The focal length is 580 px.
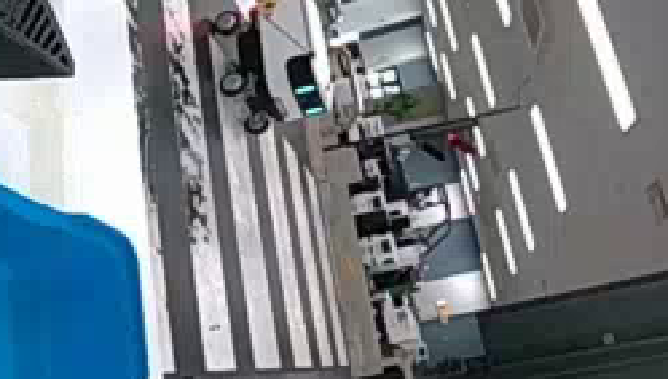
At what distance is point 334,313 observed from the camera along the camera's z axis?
6.389m

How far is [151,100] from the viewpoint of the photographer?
2.753 m

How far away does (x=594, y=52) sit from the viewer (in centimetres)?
488.1

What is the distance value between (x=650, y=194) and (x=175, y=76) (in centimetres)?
337.9

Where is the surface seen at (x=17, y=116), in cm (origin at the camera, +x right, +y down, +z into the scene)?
(-27.3, -6.3, 48.5)

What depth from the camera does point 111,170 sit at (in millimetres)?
618

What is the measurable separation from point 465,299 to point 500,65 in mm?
3265

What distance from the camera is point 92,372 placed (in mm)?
429

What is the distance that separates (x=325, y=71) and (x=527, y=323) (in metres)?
2.868

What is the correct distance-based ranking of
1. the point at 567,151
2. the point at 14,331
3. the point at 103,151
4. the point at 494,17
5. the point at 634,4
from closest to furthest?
the point at 14,331, the point at 103,151, the point at 634,4, the point at 567,151, the point at 494,17

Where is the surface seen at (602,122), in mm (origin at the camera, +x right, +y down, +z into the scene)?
(2178, -536, 4998)

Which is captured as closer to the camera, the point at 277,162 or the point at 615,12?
the point at 615,12

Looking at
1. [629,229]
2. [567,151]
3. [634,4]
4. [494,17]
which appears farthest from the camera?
[494,17]

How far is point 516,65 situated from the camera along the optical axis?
7077 mm

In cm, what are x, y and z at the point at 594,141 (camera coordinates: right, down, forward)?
(222.8, -40.4, 525.5)

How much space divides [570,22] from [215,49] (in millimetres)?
3117

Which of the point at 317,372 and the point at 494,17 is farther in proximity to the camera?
the point at 494,17

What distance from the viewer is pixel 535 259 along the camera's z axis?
7732 millimetres

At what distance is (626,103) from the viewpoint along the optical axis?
4398mm

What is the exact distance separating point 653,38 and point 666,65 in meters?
0.214

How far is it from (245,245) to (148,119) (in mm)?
1261

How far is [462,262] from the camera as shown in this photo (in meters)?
8.472

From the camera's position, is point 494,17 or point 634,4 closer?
point 634,4
